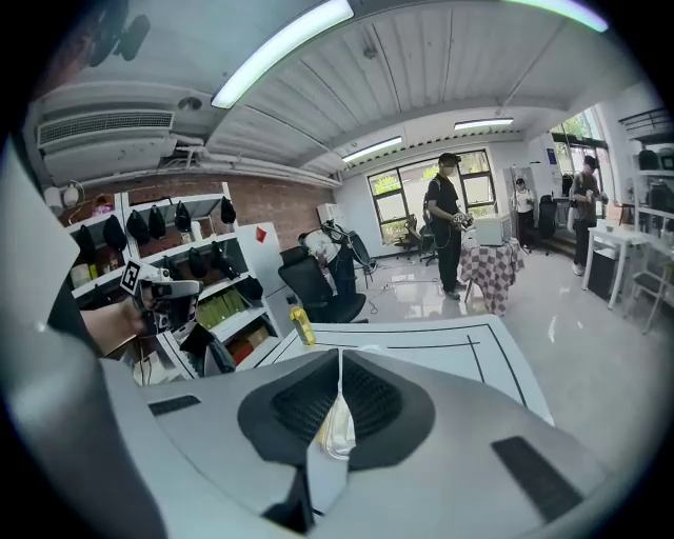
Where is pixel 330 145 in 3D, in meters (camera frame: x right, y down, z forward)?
(-0.172, -2.422, 2.656)

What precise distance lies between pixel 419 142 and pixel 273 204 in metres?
4.087

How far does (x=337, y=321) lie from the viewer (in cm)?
139.8

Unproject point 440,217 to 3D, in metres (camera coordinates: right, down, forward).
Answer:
(1.207, -0.625, 1.663)

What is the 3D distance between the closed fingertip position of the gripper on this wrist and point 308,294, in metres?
1.638

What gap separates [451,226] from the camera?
165.1 centimetres

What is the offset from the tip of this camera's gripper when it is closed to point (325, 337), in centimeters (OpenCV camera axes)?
(-4.5, 21.6, 50.2)

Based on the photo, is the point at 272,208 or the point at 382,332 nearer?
the point at 382,332

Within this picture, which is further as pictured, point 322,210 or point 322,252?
point 322,210

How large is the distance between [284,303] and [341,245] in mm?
1065

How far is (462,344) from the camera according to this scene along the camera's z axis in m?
0.368

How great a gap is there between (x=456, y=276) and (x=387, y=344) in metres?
2.066

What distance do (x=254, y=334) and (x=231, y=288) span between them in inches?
23.85

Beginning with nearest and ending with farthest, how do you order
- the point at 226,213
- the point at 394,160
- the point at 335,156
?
the point at 226,213 → the point at 335,156 → the point at 394,160

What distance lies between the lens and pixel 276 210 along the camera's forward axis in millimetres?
2836

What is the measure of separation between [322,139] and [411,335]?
345.1 cm

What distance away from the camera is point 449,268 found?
73.19 inches

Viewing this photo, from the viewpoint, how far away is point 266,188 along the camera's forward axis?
2.681 metres

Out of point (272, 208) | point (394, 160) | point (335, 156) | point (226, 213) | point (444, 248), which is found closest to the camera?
point (226, 213)

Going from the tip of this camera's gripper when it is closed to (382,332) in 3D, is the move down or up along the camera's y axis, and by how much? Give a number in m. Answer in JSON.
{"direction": "down", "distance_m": 0.170}

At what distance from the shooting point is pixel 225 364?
0.906 metres

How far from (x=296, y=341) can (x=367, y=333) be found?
298 millimetres

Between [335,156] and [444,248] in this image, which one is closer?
[444,248]

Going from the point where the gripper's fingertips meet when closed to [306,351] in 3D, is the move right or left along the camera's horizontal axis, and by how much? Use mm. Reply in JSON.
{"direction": "left", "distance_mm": 113}

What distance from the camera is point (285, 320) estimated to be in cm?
199.2

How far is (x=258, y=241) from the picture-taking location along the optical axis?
1776mm

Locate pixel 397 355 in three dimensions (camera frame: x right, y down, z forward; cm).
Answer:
(17.3, 25.2, 42.5)
